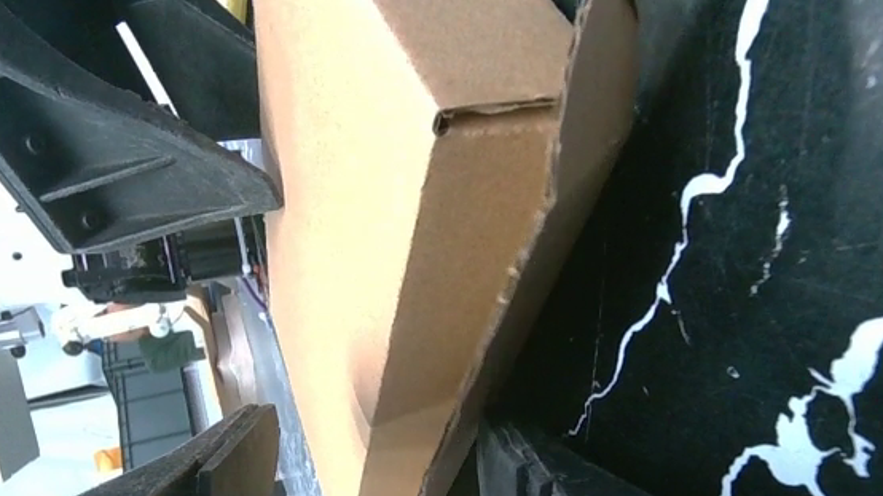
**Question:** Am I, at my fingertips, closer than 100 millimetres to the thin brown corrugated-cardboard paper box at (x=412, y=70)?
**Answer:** yep

